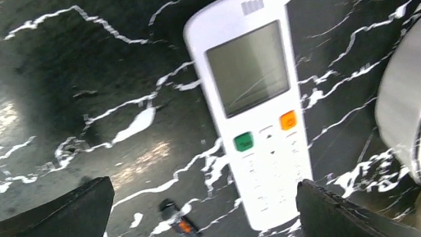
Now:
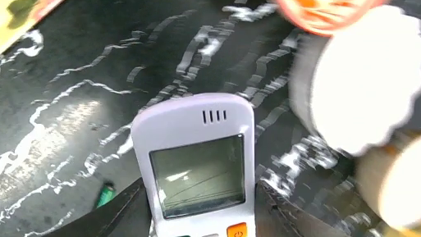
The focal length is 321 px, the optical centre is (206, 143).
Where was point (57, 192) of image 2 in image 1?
[2, 190]
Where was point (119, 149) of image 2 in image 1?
[116, 137]
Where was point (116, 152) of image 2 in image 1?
[111, 141]
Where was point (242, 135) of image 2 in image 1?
moved
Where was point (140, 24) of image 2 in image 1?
out of view
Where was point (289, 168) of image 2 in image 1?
[345, 192]
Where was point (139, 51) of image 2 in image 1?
out of view
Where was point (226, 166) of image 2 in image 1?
moved
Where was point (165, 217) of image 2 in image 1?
moved
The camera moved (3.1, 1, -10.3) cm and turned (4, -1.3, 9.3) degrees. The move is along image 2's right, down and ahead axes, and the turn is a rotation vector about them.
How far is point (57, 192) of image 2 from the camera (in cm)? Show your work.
Match in image 1: (2, 190)
Lens distortion: small
Without the rotation = (2, 190) rotated by (-4, 1.3, -9.3) degrees = (21, 244)
Disparity in y = 244 - 192 = 52 px
Pixels from centre = 244 - 143 = 101 px
Depth = (focal length * move down - pixels from centre * move ahead) / disparity = (321 * 1 - 101 * (-10.3)) / 52 = (321 - (-1040.3)) / 52 = 1361.3 / 52 = 26.2 cm
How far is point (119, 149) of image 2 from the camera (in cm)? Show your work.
Match in image 1: (116, 137)
Lens distortion: small
Without the rotation = (116, 137) rotated by (-4, 1.3, -9.3) degrees = (126, 173)
Disparity in y = 173 - 149 = 24 px
Pixels from centre = 173 - 143 = 30 px
Depth = (focal length * move down - pixels from centre * move ahead) / disparity = (321 * 1 - 30 * (-10.3)) / 24 = (321 - (-309)) / 24 = 630 / 24 = 26.2 cm
